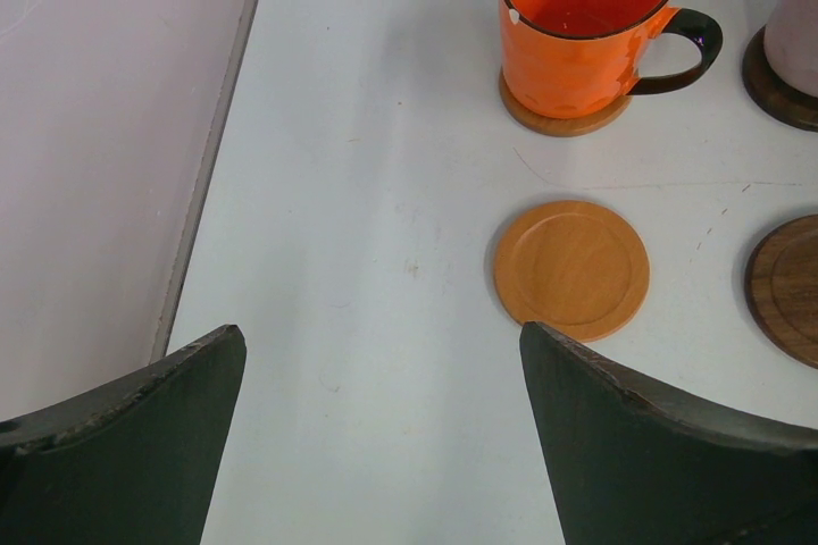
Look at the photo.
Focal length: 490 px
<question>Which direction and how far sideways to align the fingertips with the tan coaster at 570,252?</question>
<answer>116 mm right</answer>
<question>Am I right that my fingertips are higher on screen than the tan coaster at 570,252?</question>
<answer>no</answer>
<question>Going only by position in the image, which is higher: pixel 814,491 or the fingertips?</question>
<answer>the fingertips</answer>
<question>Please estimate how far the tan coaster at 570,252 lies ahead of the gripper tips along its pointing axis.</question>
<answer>approx. 121 mm</answer>
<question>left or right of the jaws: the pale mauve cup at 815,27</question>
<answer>right</answer>
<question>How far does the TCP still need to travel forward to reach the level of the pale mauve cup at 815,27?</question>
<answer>approx. 185 mm</answer>
